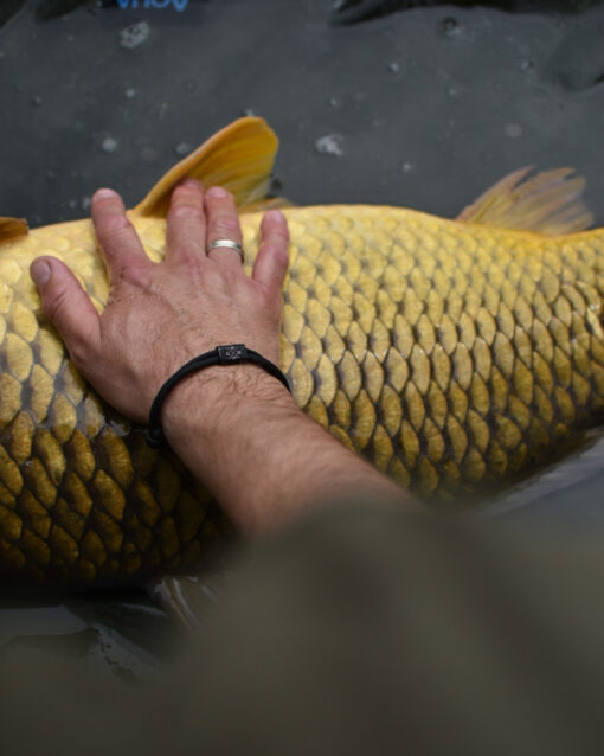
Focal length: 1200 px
Prompt: Can the hand, opened 3 cm, get around the black bracelet?
Response: No.

